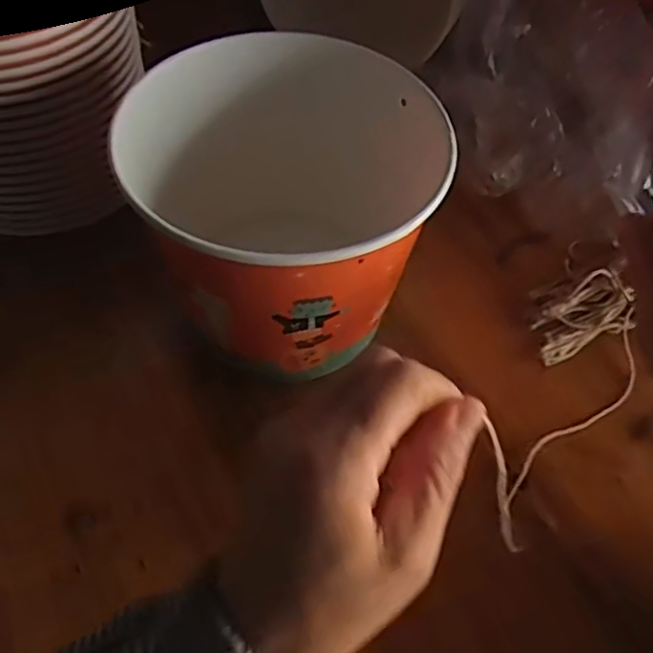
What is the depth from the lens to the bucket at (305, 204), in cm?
36.6
